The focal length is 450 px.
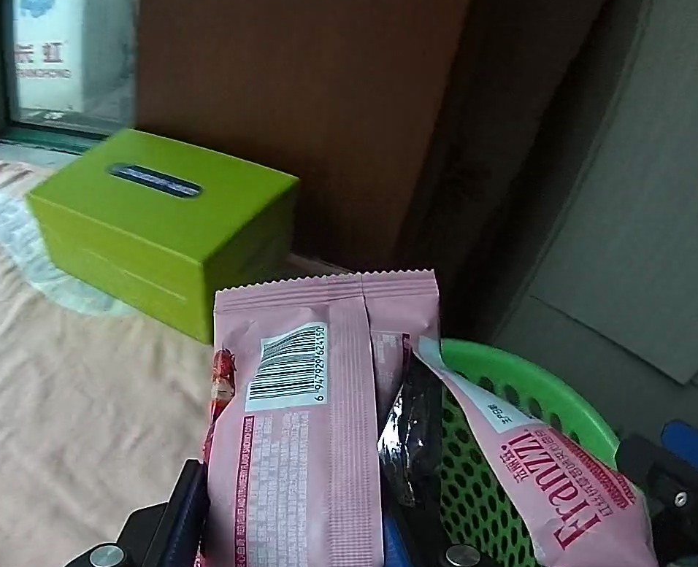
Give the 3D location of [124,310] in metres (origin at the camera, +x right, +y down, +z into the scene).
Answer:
(-0.190, 0.019, 0.350)

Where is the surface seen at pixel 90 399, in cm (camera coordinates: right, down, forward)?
(-18.3, 7.8, 27.4)

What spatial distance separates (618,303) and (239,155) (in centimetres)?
57.3

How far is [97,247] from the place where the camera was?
323mm

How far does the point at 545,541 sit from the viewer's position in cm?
8.0

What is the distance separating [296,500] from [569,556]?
65mm

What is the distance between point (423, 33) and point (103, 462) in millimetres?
389

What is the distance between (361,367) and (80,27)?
0.99 meters

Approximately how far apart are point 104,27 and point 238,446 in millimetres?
1020

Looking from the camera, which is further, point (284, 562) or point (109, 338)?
point (109, 338)

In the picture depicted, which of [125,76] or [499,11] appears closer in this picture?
[499,11]

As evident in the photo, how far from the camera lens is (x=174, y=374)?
0.31 m

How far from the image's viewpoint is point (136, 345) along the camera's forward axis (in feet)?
1.05

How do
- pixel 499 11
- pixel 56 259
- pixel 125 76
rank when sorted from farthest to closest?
pixel 125 76
pixel 499 11
pixel 56 259

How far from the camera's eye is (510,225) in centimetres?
73.9

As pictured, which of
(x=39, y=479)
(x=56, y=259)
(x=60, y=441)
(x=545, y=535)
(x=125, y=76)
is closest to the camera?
(x=545, y=535)

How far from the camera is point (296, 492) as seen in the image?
0.316 ft

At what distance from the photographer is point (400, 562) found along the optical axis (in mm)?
75

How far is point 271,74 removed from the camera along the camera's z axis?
365 mm

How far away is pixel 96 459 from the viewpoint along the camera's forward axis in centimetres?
24.0

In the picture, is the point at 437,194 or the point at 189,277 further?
the point at 437,194

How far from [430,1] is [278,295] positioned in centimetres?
28.8

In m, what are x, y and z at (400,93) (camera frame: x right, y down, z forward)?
(0.046, -0.158, 0.348)
